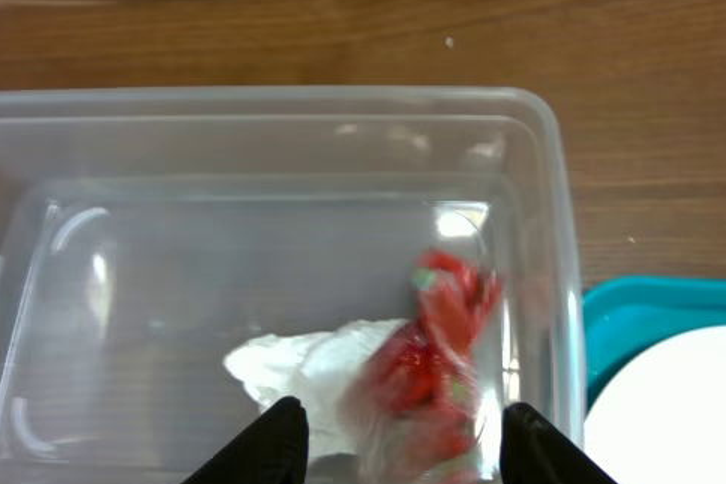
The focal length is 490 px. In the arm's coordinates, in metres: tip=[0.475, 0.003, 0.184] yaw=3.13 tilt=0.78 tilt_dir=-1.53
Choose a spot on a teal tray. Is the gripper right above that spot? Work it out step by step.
Teal tray: at (642, 309)
Spot straight below the gripper: (421, 415)
Error right in the image: about 0.125 m
Error up in the image: about 0.058 m
Image right, in the arm's axes = (cos(yaw), sin(yaw)) = (cos(3.13), sin(3.13)) = (-1.000, 0.012)
Image up, in the arm's axes = (-sin(yaw), cos(yaw)) = (-0.012, -1.000)
Move = error right * image right + error up * image up = 0.125 * (-1.000, 0.012) + 0.058 * (-0.012, -1.000) = (-0.126, -0.057) m
New position = tip + move = (0.475, 0.003) + (-0.126, -0.057) = (0.349, -0.054) m
Length of the move = sqrt((-0.126)^2 + (-0.057)^2) = 0.138 m
Lined up (within 0.02 m)? 0.138 >= 0.02, so no
